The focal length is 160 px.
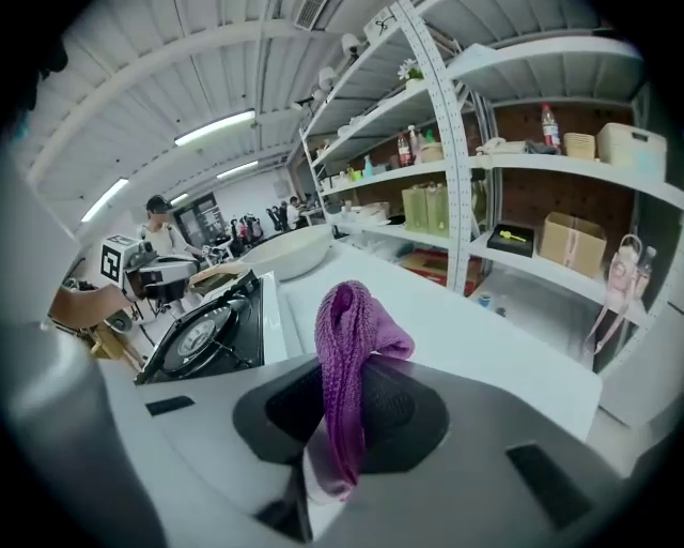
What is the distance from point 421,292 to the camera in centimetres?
27.1

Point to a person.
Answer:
[160,227]

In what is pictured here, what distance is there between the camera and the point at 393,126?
3.502 feet

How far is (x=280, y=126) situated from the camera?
2896 mm

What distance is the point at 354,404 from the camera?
3.21 inches

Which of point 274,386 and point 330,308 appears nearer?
point 274,386

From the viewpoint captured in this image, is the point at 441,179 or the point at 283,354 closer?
the point at 283,354

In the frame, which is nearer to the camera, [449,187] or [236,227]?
[449,187]

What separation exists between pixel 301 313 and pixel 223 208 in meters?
5.941

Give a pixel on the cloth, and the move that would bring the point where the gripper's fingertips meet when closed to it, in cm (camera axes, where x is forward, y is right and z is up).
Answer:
(347, 348), offset (-2.1, 1.0, 1.2)

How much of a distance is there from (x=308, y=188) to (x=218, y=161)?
114.64 inches

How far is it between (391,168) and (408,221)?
0.408 m

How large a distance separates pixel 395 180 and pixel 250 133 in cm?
353.4

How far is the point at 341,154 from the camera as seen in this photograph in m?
1.743

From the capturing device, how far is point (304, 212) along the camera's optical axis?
3.489 meters

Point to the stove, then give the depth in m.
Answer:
(208, 330), 0.178 m

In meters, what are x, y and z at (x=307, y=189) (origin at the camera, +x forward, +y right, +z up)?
(3.168, -0.745, 1.772)

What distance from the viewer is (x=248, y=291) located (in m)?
0.253

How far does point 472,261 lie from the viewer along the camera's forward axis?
113.5 centimetres

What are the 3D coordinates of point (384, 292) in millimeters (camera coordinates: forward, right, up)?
(302, 79, -36)
